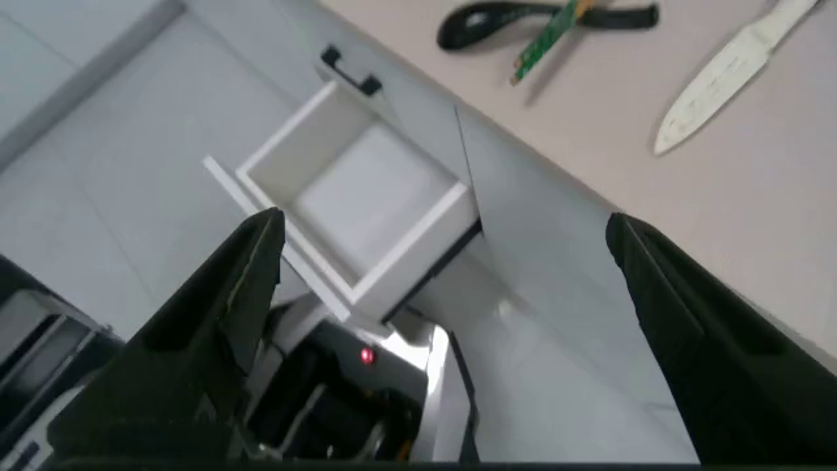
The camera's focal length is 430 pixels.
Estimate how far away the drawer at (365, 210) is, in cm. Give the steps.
True size ~ 34.0 cm
Opposite edges: (286, 123), (423, 274)
Size in pixels = sqrt((423 - 286)**2 + (274 - 123)**2) = 204 px
Distance = focal length * true size / size in pixels = 430 * 34.0 / 204 = 71.7 cm
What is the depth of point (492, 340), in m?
1.02
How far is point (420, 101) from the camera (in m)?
0.45
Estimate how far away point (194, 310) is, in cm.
8.2
